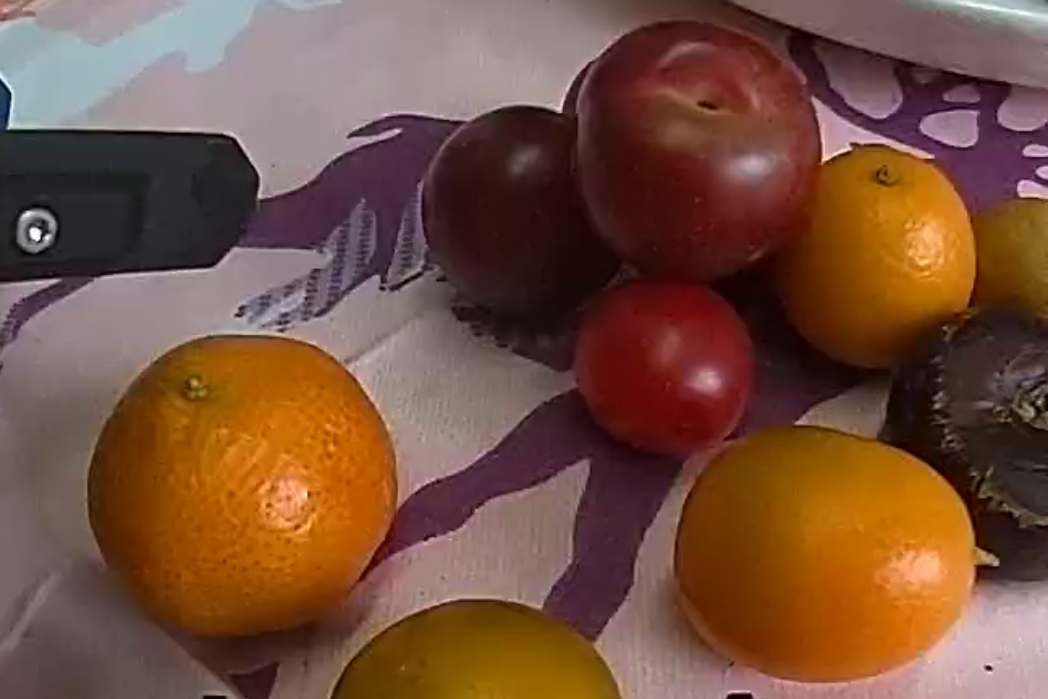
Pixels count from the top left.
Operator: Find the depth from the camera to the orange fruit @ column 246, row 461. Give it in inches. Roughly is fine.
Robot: Approx. 5in
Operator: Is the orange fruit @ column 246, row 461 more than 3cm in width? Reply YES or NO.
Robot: YES
